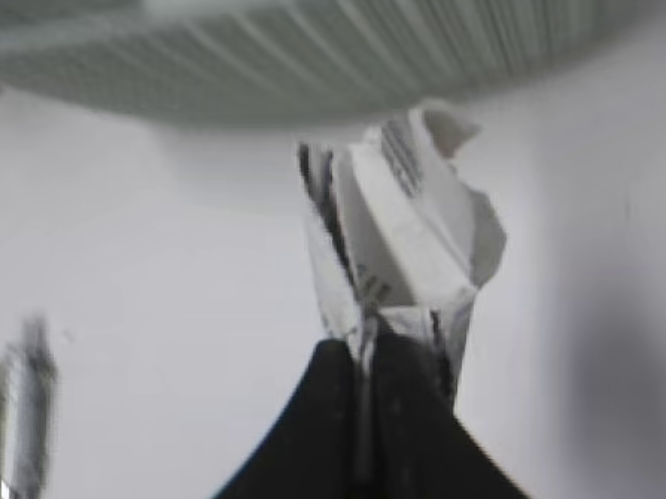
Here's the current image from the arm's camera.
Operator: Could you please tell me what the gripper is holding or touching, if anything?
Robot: It appears to be holding a crumpled piece of white paper with dark printing.
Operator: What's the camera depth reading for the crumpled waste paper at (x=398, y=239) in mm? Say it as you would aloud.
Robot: One hundred eighteen millimetres.
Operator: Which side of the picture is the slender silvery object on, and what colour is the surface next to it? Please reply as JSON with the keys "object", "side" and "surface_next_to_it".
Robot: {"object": "slender silvery object", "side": "left", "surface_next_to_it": "white surface"}
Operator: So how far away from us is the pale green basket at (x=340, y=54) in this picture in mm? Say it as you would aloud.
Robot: One hundred fifty-four millimetres.
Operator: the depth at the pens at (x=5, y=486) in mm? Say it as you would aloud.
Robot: Two hundred sixty-three millimetres.
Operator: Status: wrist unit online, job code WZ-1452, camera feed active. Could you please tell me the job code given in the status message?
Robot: WZ-1452
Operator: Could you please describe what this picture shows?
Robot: A dark gripper is at a crumpled piece of printed white paper over a white surface, with a pale green ribbed object at the top and a blurry slender silvery object at the left.
